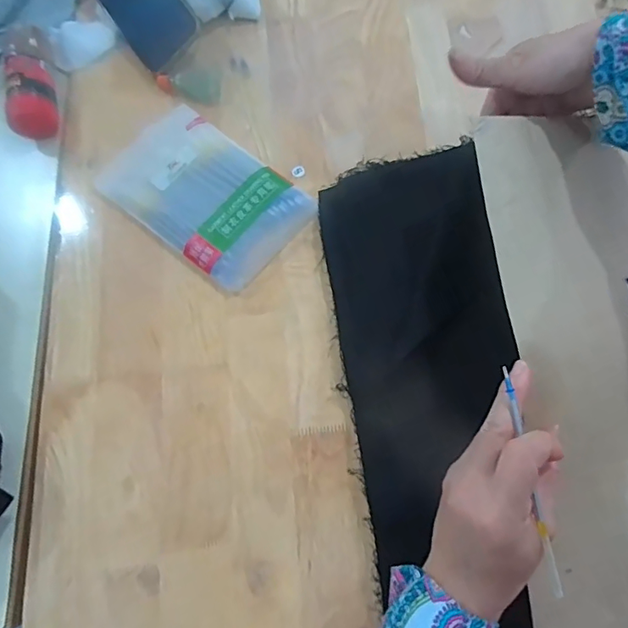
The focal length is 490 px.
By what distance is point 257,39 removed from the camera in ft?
1.657

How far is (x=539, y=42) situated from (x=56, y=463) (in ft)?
1.588

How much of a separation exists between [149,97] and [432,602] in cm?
49.3

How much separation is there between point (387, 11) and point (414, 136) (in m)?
0.157

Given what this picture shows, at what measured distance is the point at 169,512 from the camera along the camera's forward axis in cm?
39.9

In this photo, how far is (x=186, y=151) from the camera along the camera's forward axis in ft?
1.524

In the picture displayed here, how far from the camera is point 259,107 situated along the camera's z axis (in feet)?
1.591

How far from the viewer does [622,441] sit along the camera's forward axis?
0.313 m

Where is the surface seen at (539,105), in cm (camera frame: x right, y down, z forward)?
(18.2, -16.8, 36.9)

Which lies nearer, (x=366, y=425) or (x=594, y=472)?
(x=594, y=472)

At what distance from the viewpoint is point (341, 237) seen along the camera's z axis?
0.421m

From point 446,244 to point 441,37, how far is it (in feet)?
0.833

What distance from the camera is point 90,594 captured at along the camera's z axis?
1.282 ft

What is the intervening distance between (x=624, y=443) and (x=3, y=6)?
704mm

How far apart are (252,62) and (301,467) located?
1.301 feet

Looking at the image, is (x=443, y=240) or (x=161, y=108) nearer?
(x=443, y=240)

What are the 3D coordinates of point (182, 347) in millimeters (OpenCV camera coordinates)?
(-109, 28, 431)

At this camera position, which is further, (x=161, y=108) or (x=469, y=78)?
(x=161, y=108)

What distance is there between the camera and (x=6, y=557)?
0.404 meters

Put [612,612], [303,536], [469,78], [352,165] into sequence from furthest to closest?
1. [352,165]
2. [303,536]
3. [469,78]
4. [612,612]

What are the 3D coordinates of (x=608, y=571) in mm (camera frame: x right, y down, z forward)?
(191, 167, 304)

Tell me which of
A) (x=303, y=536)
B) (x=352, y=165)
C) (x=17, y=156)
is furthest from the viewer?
(x=17, y=156)

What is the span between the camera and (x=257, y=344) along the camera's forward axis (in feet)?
1.397
